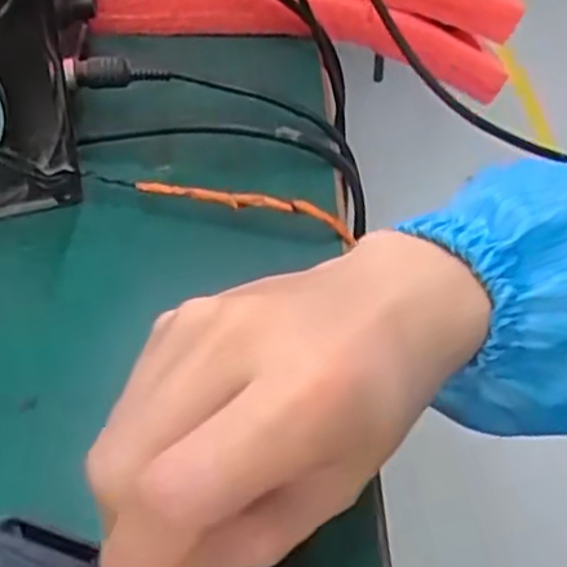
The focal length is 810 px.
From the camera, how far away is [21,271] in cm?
35.9

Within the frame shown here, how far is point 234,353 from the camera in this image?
20.5 cm

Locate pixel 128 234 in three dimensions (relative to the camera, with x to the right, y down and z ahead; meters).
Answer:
(-0.074, -0.023, 0.380)

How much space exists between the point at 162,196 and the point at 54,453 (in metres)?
0.14

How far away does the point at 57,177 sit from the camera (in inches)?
14.88

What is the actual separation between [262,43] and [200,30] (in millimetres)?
41

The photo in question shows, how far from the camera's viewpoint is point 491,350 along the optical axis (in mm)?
281

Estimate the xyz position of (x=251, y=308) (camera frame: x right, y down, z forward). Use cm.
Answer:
(-0.9, 0.7, 21.7)

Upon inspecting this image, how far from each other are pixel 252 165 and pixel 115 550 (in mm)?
266

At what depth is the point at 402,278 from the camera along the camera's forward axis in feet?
0.87

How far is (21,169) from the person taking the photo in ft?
1.22

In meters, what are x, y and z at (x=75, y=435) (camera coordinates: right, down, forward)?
(-0.081, 0.059, 0.308)

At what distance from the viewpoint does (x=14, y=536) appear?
24.2 centimetres

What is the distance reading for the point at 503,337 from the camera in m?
0.28

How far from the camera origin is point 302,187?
0.43 m
